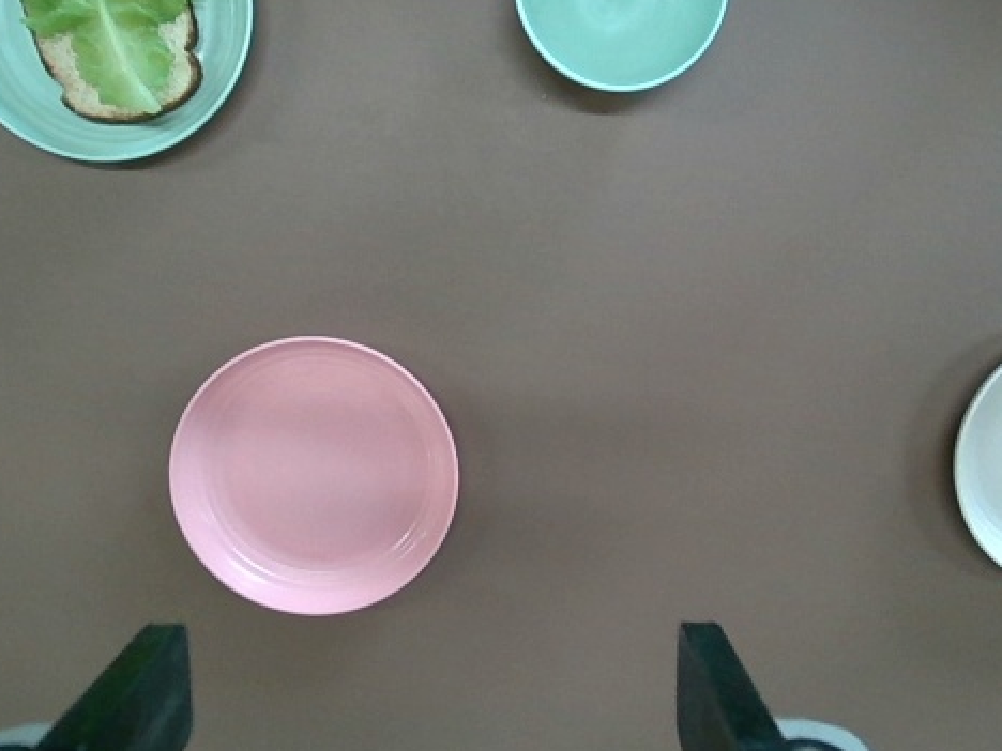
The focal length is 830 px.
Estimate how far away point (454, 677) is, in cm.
61.8
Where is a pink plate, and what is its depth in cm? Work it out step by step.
Position in the image: (313, 467)
Edges: (170, 474), (457, 474)
Size in the image = 457 - 170 = 287 px
Physical size: about 19.8 cm
Distance from the camera = focal length * physical size / size in the image = 830 * 19.8 / 287 = 57.3 cm
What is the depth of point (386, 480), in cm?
59.7
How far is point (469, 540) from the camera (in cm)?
60.7
